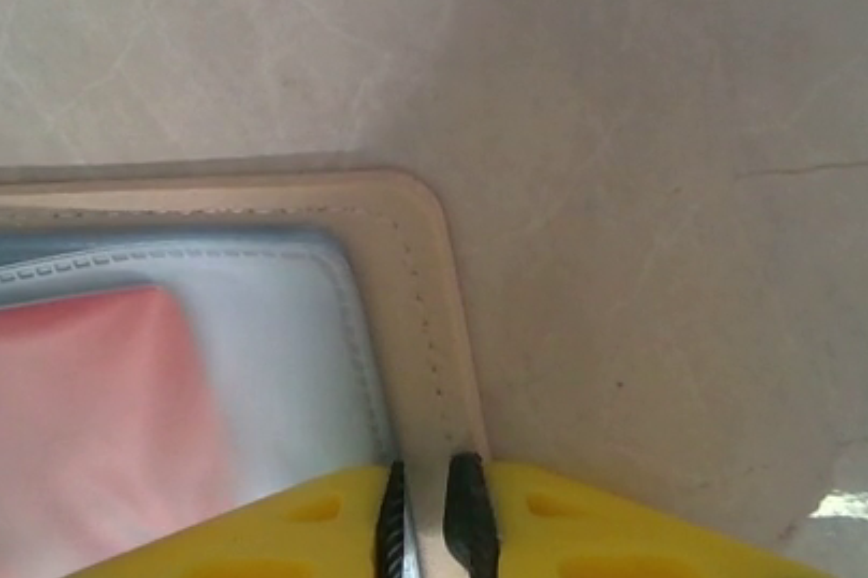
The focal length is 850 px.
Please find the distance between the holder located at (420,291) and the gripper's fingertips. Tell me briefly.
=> The gap between the jaw tips and the holder located at (420,291) is about 2.7 cm.
